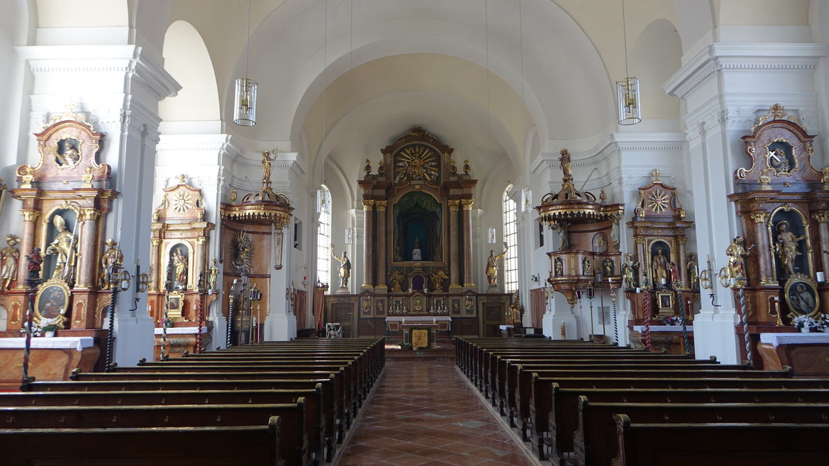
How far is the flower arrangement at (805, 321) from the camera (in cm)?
723.8
